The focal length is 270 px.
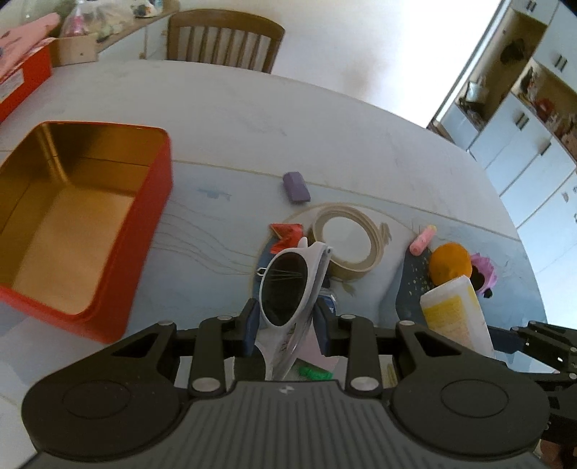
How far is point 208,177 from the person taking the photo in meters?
0.28

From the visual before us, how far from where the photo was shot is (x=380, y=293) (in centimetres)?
25.5

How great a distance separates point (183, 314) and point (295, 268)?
4.30 inches

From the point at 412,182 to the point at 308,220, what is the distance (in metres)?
0.21

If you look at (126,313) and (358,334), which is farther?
(126,313)

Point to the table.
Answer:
[252,119]

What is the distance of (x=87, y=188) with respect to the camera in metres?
0.23

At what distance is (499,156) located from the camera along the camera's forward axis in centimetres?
171.5

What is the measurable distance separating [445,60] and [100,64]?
1.31 metres

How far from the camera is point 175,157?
0.932 ft

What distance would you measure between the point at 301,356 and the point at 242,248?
0.11 m

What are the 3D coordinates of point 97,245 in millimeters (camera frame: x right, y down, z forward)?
(-172, 4, 205)

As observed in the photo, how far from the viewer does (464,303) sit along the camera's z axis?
0.15 metres

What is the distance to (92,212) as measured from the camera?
8.67 inches

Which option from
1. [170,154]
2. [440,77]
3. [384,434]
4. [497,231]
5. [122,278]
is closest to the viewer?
[384,434]

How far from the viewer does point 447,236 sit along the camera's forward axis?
337 millimetres

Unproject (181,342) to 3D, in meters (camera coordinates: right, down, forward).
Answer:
(-0.038, 0.037, 0.089)

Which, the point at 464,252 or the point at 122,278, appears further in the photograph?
the point at 464,252
